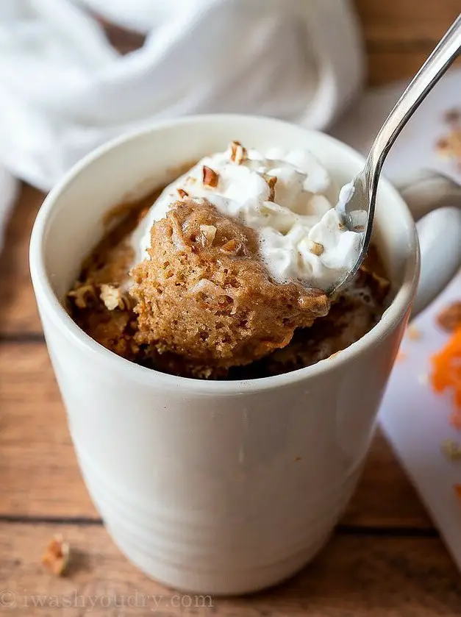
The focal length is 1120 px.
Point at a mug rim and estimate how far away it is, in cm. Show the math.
Position in the image: (203, 384)
Edge pixels: (29, 257), (409, 304)
Size in pixels = sqrt((409 - 29)^2 + (304 - 257)^2) = 383 px
Actual size ≈ 8.4 cm
Depth = focal length * actual size / size in pixels = 1120 * 8.4 / 383 = 24.6 cm
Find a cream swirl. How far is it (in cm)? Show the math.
Position in the image: (270, 210)
Edge pixels: (180, 177), (359, 243)
Size in pixels = sqrt((359 - 180)^2 + (243 - 177)^2) = 191 px
Actual size ≈ 4.4 cm
Depth = focal length * actual size / size in pixels = 1120 * 4.4 / 191 = 25.8 cm
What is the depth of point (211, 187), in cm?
26.4
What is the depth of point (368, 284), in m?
0.273
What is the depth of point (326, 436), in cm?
25.7
